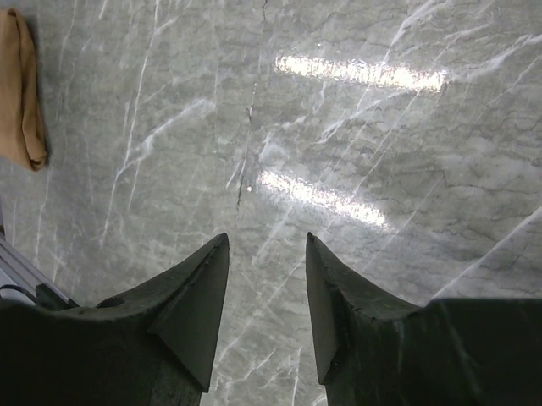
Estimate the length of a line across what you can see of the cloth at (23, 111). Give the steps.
Actual span: about 17.0 cm
Opposite edges: (23, 19), (23, 165)
Apparent span = 165 - 19 = 146 px
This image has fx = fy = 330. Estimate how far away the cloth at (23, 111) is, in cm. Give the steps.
Distance from the camera = focal length * actual span / apparent span = 330 * 17.0 / 146 = 38.4 cm
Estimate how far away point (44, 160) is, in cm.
42.6
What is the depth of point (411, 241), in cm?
19.1
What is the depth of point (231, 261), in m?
0.275
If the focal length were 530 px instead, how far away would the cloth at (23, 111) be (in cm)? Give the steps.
Distance from the camera = focal length * actual span / apparent span = 530 * 17.0 / 146 = 61.7 cm
